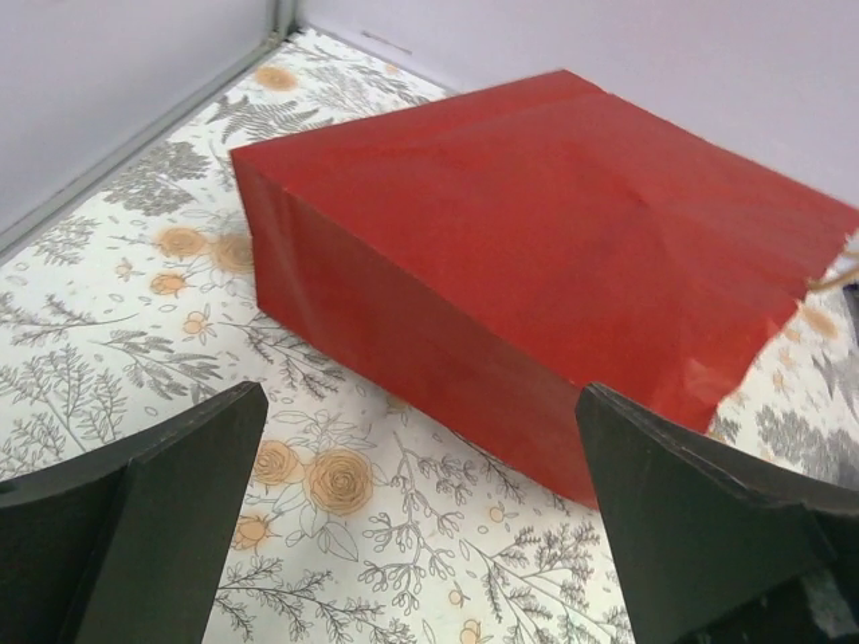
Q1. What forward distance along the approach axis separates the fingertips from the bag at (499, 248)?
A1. 92 millimeters

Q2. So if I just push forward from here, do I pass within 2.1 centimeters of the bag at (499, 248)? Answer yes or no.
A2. no

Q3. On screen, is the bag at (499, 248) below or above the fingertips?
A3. above

